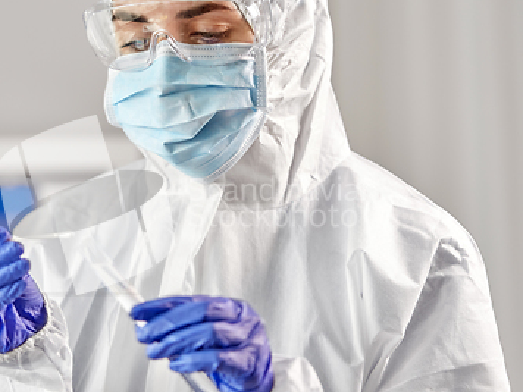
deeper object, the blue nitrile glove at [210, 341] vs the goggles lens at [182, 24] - The goggles lens
